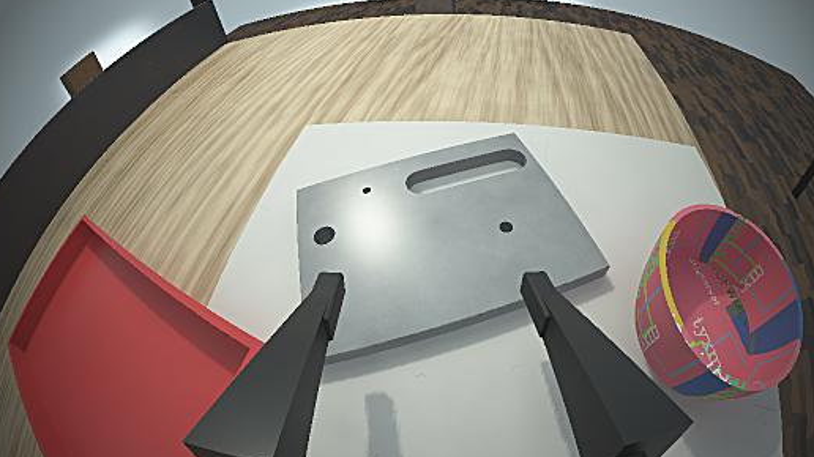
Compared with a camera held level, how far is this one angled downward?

about 51°

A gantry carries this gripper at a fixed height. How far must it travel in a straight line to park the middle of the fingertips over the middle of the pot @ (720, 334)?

about 15.1 cm

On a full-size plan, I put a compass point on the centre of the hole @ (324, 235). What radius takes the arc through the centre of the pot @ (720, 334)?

about 22.8 cm

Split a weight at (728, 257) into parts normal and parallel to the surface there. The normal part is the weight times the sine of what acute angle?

about 12°

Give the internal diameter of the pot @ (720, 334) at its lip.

about 9.6 cm

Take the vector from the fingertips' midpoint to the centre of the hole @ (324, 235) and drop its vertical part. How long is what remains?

about 8.4 cm

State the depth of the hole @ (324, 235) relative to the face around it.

about 0.9 cm

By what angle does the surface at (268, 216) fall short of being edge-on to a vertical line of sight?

about 90°

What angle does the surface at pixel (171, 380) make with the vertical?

about 90°

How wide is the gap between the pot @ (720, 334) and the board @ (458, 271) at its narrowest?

about 1.9 cm

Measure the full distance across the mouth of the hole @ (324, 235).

about 1.4 cm

